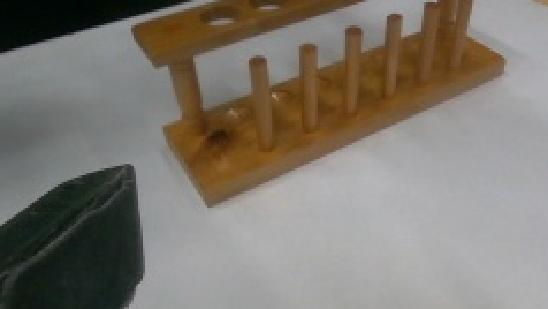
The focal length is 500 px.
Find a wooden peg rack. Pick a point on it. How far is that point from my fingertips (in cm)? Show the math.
Where the fingertips would meet: at (372, 185), depth ≈ 11.2 cm
Wooden peg rack: at (240, 141), depth ≈ 30.5 cm
Ahead = object depth - fingertip depth = 30.5 - 11.2 = 19.3 cm
Right of the fingertips ≈ -6.5 cm
Down from the fingertips ≈ -1.5 cm
Straight-line distance = √(ahead² + right² + down²) = √(19.3² + (-6.5)² + (-1.5)²) = 20.4 cm
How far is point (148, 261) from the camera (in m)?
0.256
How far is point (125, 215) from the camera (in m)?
0.082
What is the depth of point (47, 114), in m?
0.352
